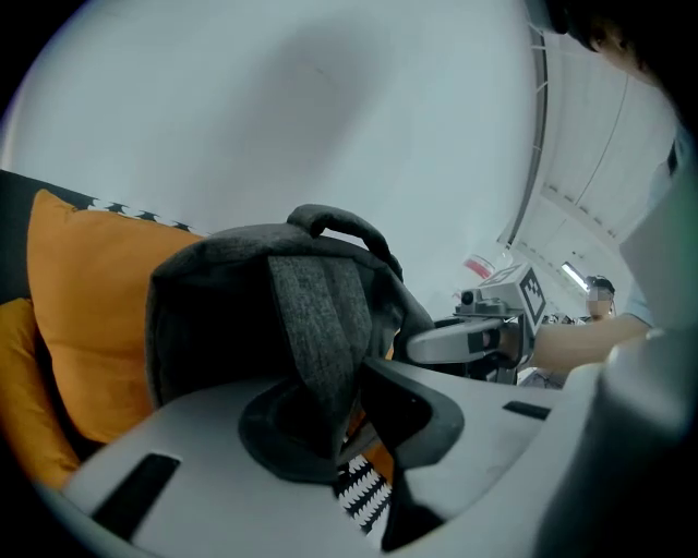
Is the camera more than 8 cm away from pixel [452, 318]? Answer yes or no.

yes

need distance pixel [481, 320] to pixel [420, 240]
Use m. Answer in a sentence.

Pixel [420, 240] lies at a distance from pixel [481, 320] of about 0.622 m.

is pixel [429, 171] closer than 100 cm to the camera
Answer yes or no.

yes

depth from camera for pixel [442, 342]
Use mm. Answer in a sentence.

Looking through the camera, pixel [442, 342] is about 124 mm away.

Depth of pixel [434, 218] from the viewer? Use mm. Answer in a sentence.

From where the picture was taken, pixel [434, 218] is about 656 mm away.

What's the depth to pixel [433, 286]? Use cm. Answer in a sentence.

Pixel [433, 286] appears at a camera distance of 103.6 cm.

